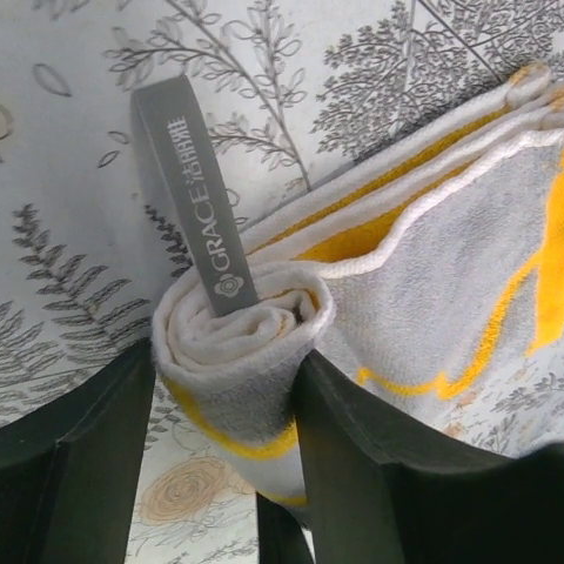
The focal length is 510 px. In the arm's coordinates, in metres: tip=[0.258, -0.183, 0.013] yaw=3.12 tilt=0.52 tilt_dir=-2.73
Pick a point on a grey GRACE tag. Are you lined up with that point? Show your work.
Grey GRACE tag: at (194, 189)
Spot straight below the gripper: (221, 353)
Offset right in the picture ≈ -0.004 m
Offset up in the picture ≈ 0.052 m
Picture right, in the arm's axes = (cos(yaw), sin(yaw)) = (cos(3.12), sin(3.12)) = (-1.000, 0.022)
Picture up, in the arm's axes = (-sin(yaw), cos(yaw)) = (-0.022, -1.000)
Move = offset right * picture right + offset up * picture up = -0.004 * (-1.000, 0.022) + 0.052 * (-0.022, -1.000) = (0.003, -0.052) m
New position = tip + move = (0.258, -0.183) + (0.003, -0.052) = (0.261, -0.235) m
Length of the move = sqrt(0.003^2 + (-0.052)^2) = 0.052 m
Lined up (within 0.02 m)? 0.052 >= 0.02, so no
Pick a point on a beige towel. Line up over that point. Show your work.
Beige towel: at (460, 269)
Spot straight below the gripper: (221, 353)
Offset right in the picture ≈ 0.091 m
Offset up in the picture ≈ 0.005 m
Picture right, in the arm's axes = (cos(yaw), sin(yaw)) = (cos(3.12), sin(3.12)) = (-1.000, 0.022)
Picture up, in the arm's axes = (-sin(yaw), cos(yaw)) = (-0.022, -1.000)
Move = offset right * picture right + offset up * picture up = 0.091 * (-1.000, 0.022) + 0.005 * (-0.022, -1.000) = (-0.091, -0.003) m
New position = tip + move = (0.258, -0.183) + (-0.091, -0.003) = (0.167, -0.186) m
Length of the move = sqrt((-0.091)^2 + (-0.003)^2) = 0.091 m
Lined up already (within 0.02 m)? 0.091 >= 0.02, so no
